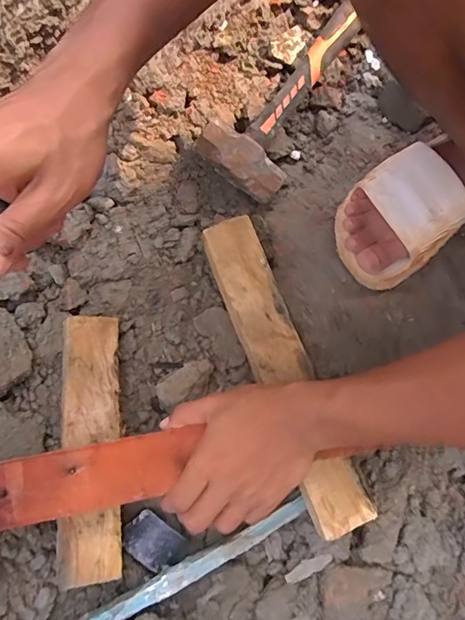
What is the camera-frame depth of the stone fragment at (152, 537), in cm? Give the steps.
Edge pixels: (128, 523), (178, 562)
Real size across the view ≈ 6.3 cm
Apparent size = √((178 - 128)² + (562 - 523)²) = 63 px
Focal length ≈ 470 px
Depth = focal length × real size / apparent size = 470 × 6.3 / 63 = 47.0 cm
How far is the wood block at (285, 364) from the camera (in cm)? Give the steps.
Edge pixels: (219, 224), (350, 530)
Real size across the view ≈ 34.6 cm
Apparent size = √((350 - 219)² + (530 - 224)²) = 333 px
Depth = focal length × real size / apparent size = 470 × 34.6 / 333 = 48.8 cm
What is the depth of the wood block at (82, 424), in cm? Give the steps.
Edge pixels: (89, 317), (89, 586)
Real size across the view ≈ 27.3 cm
Apparent size = 586 - 317 = 269 px
Depth = focal length × real size / apparent size = 470 × 27.3 / 269 = 47.7 cm
